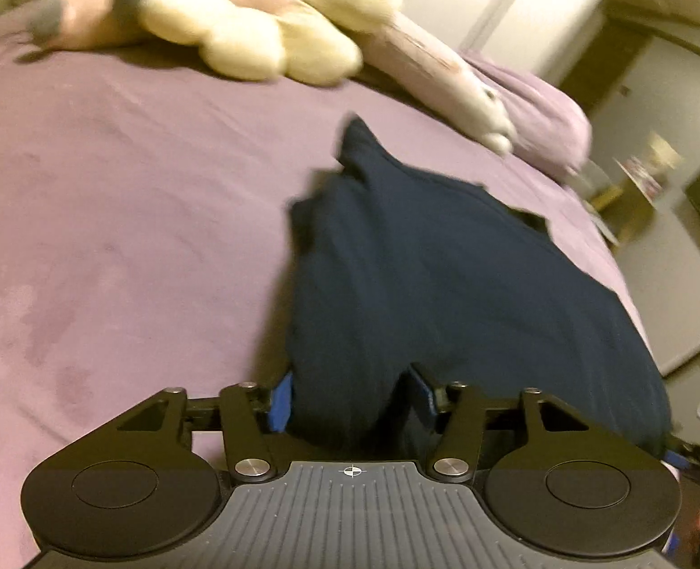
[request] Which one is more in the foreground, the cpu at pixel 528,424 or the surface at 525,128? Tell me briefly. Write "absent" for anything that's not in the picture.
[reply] absent
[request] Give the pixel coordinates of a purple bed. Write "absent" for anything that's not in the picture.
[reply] 124,215
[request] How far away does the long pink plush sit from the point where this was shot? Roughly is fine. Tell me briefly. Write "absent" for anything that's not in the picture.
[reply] Roughly 23 in.
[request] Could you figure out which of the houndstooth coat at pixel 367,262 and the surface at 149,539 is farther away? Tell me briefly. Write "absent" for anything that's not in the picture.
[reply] absent
